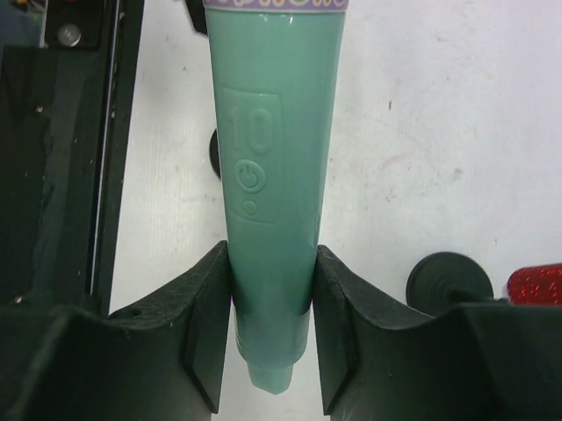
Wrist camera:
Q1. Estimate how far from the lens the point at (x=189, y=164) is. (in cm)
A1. 44.8 centimeters, roughly.

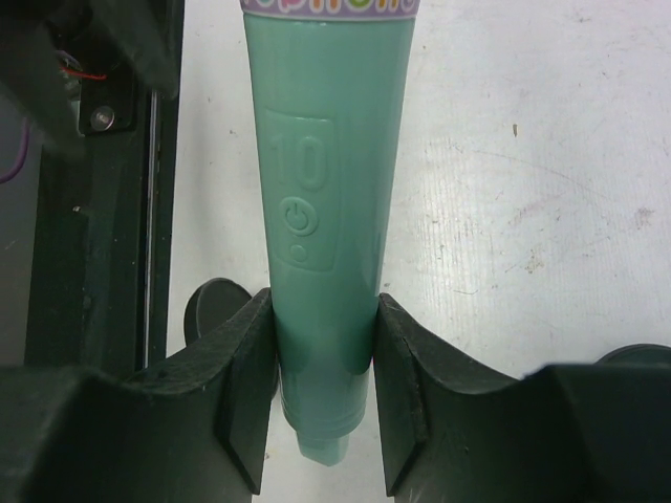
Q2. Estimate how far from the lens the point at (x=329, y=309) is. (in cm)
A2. 11.0 centimeters, roughly.

